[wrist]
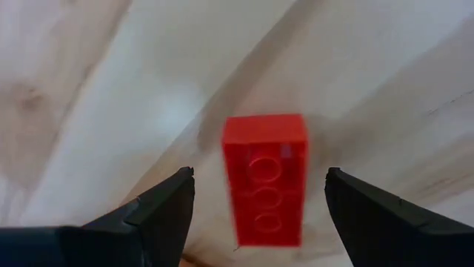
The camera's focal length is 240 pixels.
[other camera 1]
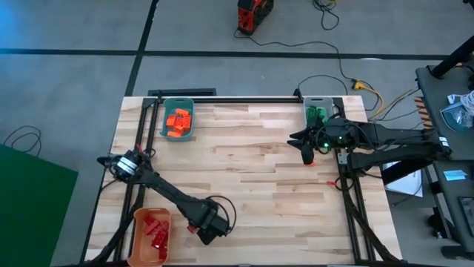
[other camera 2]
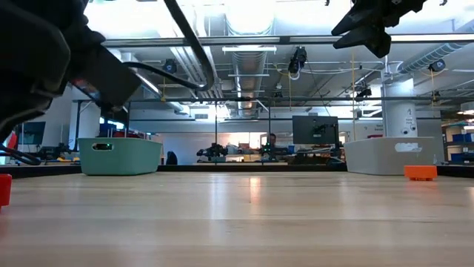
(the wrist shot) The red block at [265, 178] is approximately 0.031 metres in width.
